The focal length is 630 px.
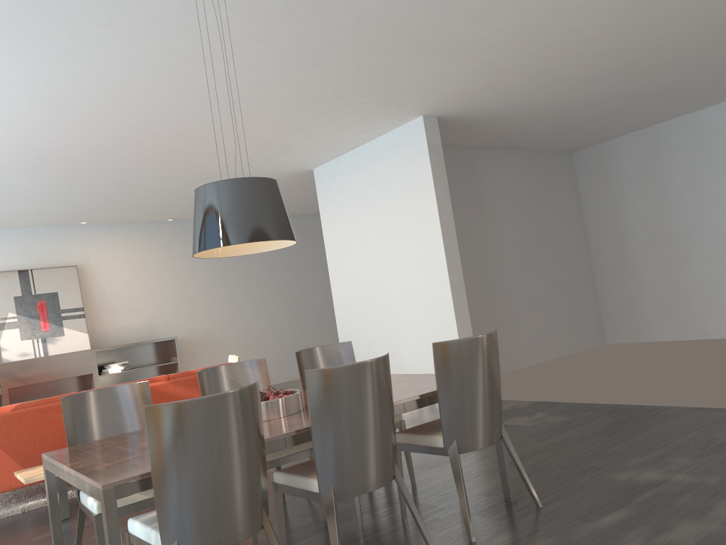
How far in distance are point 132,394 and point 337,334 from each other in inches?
358

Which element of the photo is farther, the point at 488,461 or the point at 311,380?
the point at 488,461

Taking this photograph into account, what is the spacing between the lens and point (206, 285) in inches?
440

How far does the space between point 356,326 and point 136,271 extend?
4.41 m

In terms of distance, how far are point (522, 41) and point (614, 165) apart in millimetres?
5221

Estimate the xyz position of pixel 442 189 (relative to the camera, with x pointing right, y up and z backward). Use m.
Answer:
(0.87, 0.85, -6.88)

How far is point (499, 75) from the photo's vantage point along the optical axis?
5.93 meters

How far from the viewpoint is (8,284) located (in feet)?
30.1

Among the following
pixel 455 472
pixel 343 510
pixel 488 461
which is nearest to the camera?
pixel 455 472

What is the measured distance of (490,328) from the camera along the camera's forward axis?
8537 millimetres

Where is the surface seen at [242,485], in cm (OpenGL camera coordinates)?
(-46, -84, -242)

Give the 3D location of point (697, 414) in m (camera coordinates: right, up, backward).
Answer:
(2.54, -1.12, -4.78)

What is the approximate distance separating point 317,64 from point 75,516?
3.87 meters

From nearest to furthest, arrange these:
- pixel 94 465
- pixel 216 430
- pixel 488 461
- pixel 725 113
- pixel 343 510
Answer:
pixel 216 430, pixel 94 465, pixel 343 510, pixel 488 461, pixel 725 113

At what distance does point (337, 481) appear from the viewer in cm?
274

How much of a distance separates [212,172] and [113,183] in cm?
120

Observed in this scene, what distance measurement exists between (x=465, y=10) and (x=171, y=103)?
2566 millimetres

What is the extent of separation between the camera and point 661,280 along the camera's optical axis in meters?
9.27

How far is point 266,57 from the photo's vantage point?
4705 mm

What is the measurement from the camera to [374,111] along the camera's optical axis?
645 centimetres

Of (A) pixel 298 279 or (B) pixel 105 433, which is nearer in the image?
(B) pixel 105 433

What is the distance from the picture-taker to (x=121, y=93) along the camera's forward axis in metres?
4.96

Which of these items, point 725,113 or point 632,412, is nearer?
point 632,412
